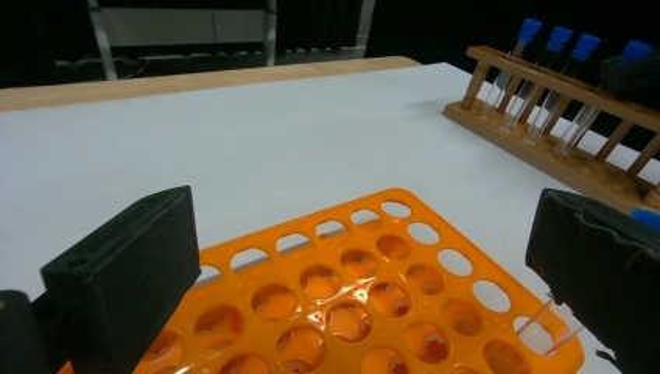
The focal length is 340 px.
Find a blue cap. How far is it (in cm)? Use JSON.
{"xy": [587, 42], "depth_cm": 31.2}
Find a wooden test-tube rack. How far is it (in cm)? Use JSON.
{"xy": [612, 184], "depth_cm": 32.7}
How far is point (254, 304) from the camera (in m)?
0.141
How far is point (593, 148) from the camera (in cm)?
41.5
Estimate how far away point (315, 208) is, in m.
0.259
